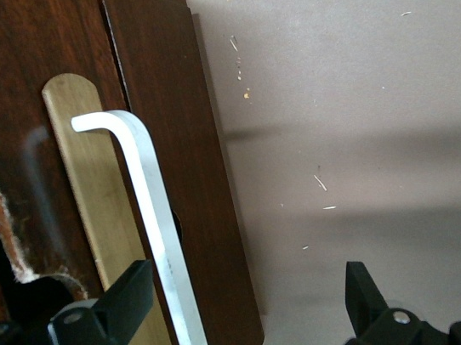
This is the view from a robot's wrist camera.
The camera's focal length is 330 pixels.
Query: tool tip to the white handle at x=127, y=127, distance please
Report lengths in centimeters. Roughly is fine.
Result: Close to 9 centimeters.
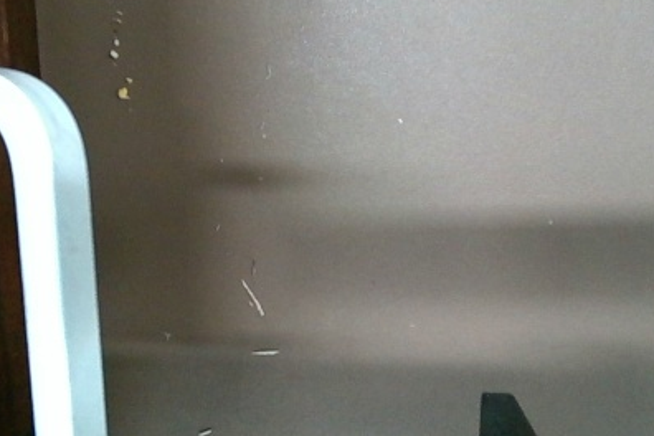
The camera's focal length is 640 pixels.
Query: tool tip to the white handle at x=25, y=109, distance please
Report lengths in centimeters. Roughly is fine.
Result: Close to 10 centimeters.
